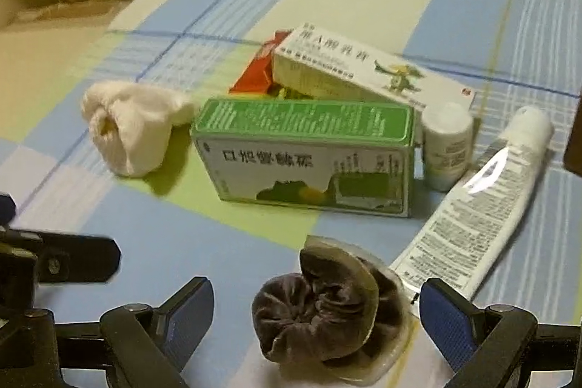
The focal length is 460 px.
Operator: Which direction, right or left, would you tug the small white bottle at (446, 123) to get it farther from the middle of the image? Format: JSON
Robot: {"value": "right"}
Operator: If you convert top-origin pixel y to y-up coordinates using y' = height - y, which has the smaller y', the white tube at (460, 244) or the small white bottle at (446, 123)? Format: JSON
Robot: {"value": "the white tube"}
